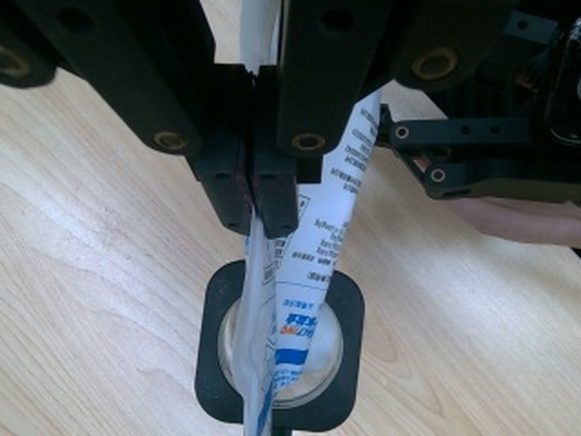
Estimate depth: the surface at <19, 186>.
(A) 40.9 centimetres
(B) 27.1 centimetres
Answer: B
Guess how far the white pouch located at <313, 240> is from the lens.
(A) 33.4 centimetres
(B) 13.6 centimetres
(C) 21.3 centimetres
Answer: B
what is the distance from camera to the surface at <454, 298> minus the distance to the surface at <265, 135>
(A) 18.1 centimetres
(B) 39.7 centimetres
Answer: A
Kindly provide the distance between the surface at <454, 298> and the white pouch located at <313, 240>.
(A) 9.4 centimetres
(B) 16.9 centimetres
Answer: B
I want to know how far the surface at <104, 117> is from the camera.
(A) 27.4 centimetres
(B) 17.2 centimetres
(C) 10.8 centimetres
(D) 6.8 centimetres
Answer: A
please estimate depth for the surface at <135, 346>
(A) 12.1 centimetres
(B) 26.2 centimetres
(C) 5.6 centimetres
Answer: B
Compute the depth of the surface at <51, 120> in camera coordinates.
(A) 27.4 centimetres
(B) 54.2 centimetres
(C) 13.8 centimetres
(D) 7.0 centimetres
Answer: A
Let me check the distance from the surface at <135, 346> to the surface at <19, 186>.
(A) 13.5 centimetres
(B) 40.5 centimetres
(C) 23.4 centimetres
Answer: A
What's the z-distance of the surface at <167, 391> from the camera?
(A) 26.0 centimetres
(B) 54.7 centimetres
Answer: A
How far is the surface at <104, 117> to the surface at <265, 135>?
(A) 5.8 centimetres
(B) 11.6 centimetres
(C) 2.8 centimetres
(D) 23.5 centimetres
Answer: D
